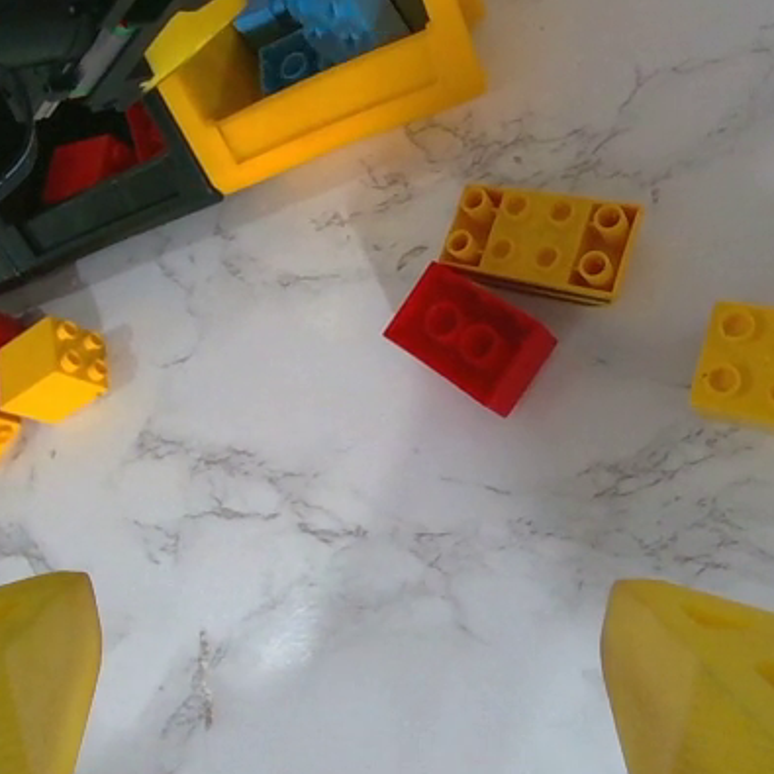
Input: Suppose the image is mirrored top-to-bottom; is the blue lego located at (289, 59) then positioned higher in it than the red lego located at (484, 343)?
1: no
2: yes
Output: 1
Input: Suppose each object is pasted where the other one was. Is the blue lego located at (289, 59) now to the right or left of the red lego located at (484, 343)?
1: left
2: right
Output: 2
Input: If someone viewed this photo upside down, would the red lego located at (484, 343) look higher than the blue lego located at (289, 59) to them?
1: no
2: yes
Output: 2
